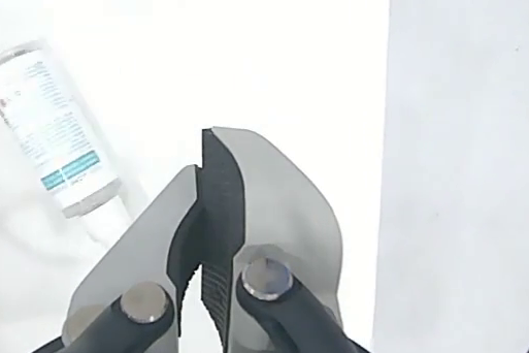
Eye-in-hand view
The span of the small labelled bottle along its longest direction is 11.1 centimeters.
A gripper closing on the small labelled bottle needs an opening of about 4.7 centimeters.
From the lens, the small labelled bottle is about 30.6 centimeters away.
